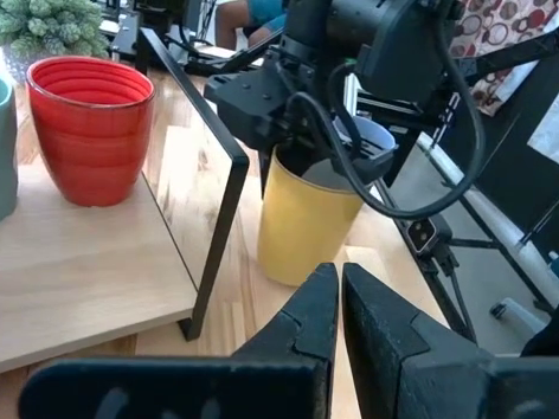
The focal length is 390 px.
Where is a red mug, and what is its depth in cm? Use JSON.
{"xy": [111, 140], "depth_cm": 28.7}
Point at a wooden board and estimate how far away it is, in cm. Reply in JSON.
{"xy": [53, 282], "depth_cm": 26.9}
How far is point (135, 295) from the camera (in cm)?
28.1
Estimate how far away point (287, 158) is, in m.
0.326
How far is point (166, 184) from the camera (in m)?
0.457
